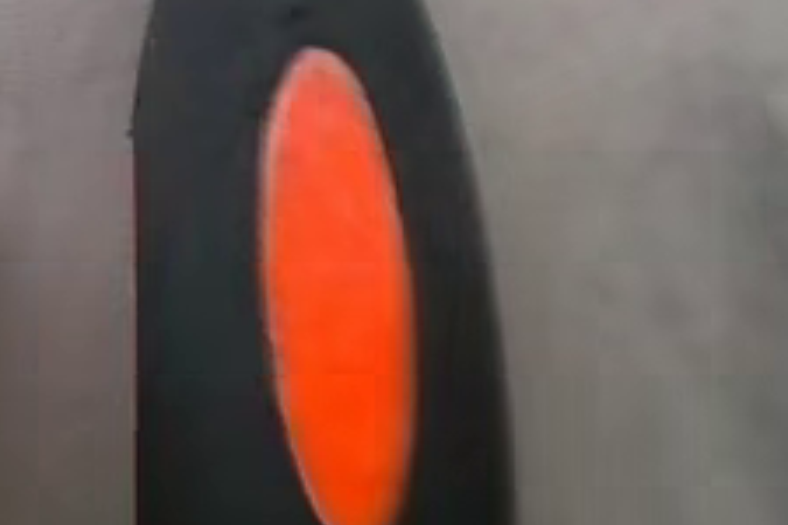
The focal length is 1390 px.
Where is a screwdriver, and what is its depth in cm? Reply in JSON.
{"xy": [320, 344], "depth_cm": 8.5}
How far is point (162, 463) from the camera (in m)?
0.085
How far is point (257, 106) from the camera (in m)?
0.093
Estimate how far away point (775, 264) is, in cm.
10.2
